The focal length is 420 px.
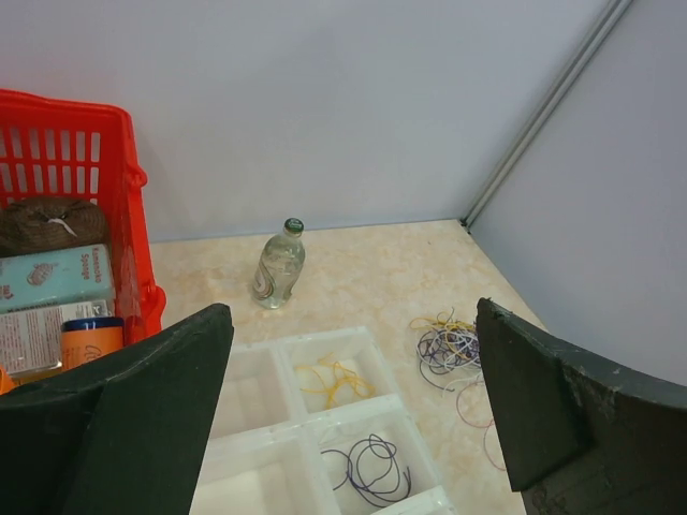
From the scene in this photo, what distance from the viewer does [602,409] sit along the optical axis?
0.236ft

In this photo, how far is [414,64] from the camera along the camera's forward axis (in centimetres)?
69.3

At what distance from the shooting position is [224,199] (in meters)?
0.726

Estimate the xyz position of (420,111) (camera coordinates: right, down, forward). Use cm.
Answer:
(13.2, -27.3, 77.5)

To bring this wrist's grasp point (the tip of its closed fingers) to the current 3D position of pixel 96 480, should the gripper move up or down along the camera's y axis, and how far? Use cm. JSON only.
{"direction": "down", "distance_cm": 2.0}

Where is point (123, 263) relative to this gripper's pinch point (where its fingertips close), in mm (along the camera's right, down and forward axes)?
(-237, -14, 288)

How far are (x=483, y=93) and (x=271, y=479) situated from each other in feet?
2.481

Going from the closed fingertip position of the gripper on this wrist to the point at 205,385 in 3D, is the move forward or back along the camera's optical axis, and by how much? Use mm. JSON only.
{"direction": "back", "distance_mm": 27}

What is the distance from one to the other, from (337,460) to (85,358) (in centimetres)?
32.8

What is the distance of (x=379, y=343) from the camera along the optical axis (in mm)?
716

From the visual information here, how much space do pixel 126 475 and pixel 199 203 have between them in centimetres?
67.4

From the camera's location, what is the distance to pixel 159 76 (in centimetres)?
53.2

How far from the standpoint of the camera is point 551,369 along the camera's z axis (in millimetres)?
90

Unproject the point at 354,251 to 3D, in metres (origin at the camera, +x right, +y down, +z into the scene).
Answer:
(0.012, -0.013, 0.861)

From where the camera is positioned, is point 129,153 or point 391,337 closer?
point 129,153

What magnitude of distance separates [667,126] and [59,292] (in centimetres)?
96.7

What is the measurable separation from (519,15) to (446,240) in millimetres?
477

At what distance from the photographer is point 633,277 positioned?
2.664 ft

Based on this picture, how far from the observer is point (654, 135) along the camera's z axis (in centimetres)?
75.6

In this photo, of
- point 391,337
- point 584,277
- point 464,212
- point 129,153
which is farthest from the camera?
point 464,212

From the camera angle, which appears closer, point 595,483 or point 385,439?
point 595,483

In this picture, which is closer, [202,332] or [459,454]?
[202,332]

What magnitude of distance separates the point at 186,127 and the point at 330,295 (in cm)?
35.9

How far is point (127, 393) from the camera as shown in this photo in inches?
3.21

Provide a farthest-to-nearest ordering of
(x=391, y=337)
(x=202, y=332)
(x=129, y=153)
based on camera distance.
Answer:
(x=391, y=337) > (x=129, y=153) > (x=202, y=332)

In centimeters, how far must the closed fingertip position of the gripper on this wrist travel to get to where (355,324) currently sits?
58.5

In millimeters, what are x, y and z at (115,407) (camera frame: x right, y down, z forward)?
(-44, 28, 77)
